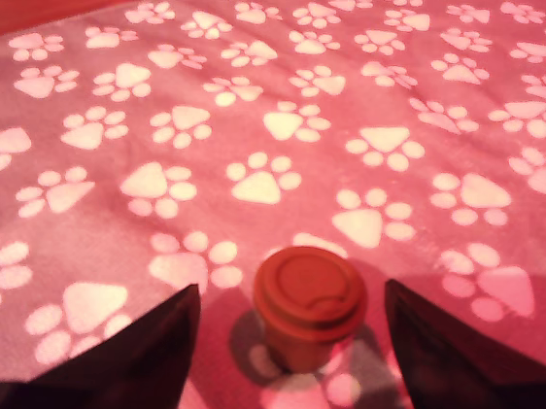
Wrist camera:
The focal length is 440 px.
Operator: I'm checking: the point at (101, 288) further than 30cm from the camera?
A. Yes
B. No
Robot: B. No
